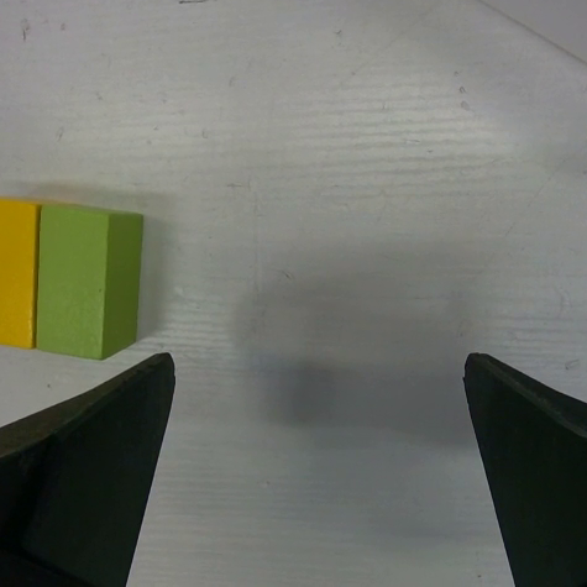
jaws left of the yellow block at (4, 223)? Yes or no?
No
If the gripper were moved to the right, would it end up farther from the green block at (89, 246)? Yes or no?
Yes
Advancing 5 cm: do the gripper fingertips pass the yellow block at (4, 223)? Yes or no?
Yes
